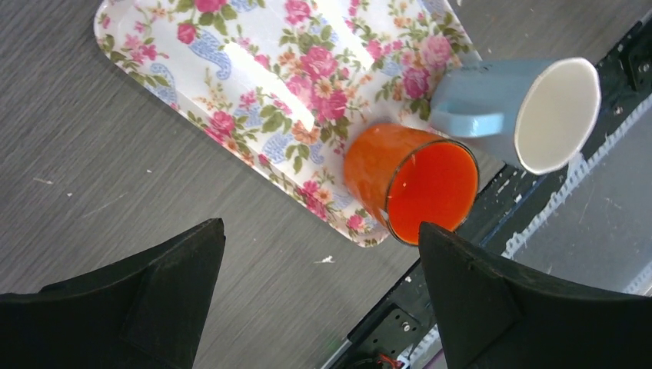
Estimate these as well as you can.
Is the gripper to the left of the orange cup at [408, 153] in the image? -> yes
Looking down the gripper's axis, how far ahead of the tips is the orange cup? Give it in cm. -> roughly 8.4 centimetres
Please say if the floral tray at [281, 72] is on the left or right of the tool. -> left
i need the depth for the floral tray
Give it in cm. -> roughly 26.2 centimetres
